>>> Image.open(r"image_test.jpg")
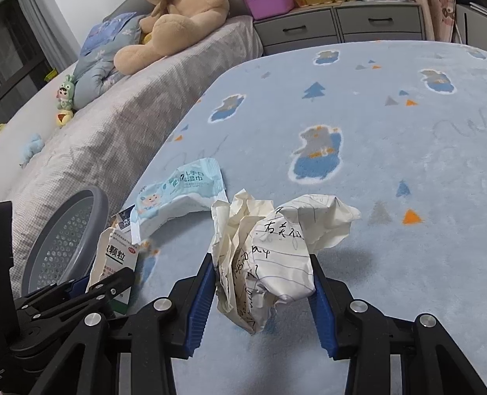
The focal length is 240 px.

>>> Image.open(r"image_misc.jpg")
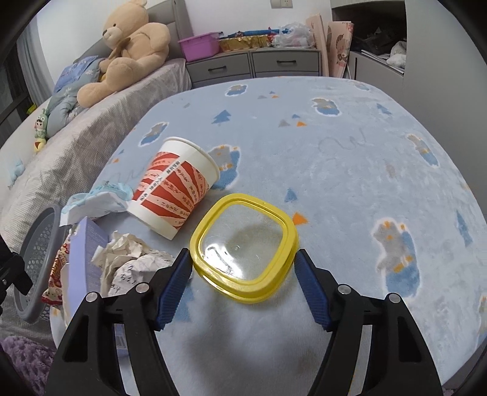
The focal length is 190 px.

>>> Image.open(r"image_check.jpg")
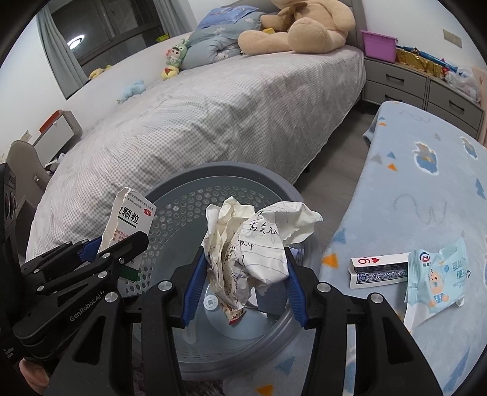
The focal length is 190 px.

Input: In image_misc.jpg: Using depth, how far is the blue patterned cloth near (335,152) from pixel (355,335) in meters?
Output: 0.219
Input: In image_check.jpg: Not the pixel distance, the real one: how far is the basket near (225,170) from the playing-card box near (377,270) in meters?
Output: 0.217
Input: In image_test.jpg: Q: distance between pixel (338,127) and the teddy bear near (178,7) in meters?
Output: 1.327
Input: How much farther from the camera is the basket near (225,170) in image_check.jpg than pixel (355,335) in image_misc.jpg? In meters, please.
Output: 0.209
